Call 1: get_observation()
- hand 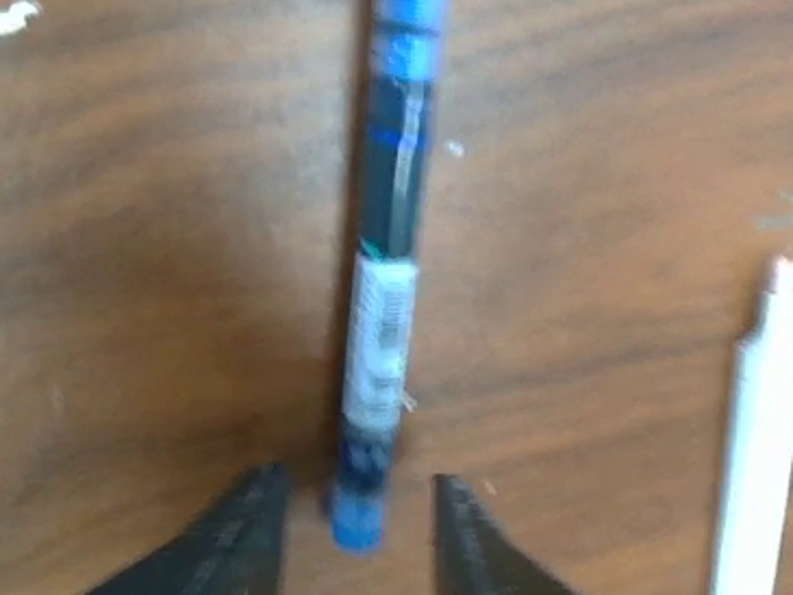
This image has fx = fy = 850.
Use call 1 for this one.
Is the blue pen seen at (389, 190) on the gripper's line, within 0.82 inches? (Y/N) N
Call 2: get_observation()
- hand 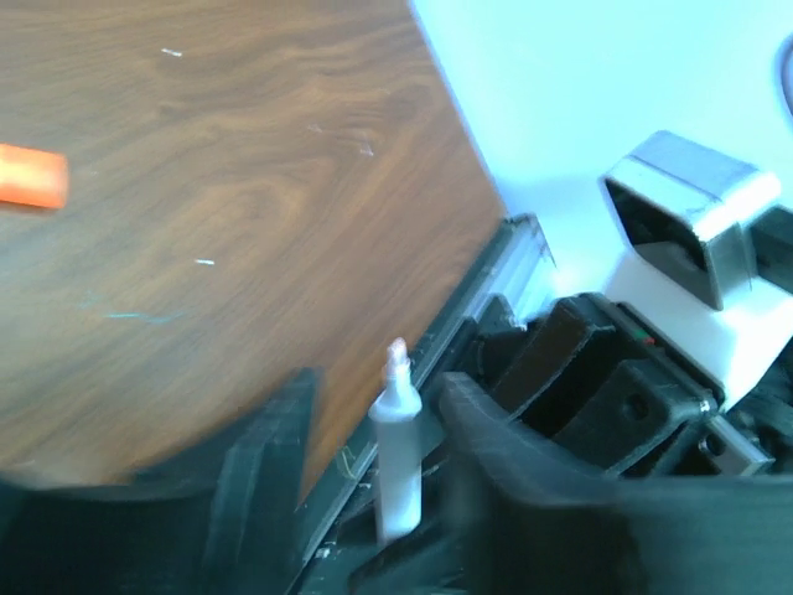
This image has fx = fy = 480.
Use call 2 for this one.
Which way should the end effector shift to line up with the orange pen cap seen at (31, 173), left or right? left
